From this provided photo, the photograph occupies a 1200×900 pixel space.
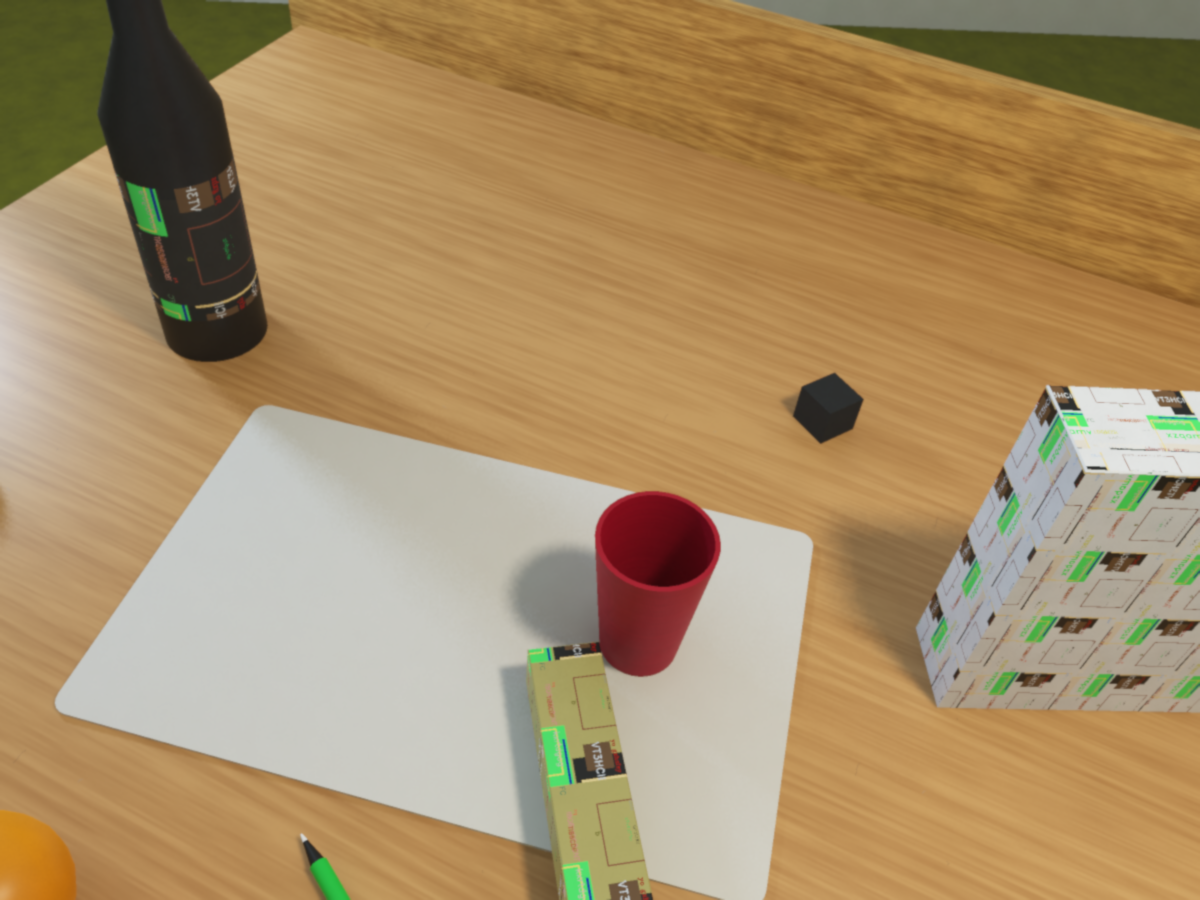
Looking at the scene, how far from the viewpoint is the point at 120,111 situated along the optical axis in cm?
63.7

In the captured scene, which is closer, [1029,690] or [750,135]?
[1029,690]

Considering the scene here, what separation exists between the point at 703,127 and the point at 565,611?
569 millimetres

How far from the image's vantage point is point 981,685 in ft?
1.985

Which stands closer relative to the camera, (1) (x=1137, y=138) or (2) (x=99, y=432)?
(2) (x=99, y=432)

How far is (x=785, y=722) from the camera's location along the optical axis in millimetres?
607

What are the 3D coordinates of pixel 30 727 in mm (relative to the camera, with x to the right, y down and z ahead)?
(-314, 153, 572)

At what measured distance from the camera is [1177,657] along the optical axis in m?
0.587

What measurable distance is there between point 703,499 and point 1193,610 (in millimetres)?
302

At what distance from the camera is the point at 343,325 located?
817mm

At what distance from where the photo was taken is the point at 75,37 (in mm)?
2553

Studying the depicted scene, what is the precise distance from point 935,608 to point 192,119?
1.805ft

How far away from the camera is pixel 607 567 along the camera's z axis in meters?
0.546

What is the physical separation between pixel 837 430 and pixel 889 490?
0.060 m

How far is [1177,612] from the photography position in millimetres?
553

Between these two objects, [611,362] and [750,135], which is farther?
[750,135]

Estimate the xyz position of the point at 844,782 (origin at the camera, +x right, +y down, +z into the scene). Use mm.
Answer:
(138, 188, 587)

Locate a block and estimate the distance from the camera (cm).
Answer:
(827, 407), 74.8 cm
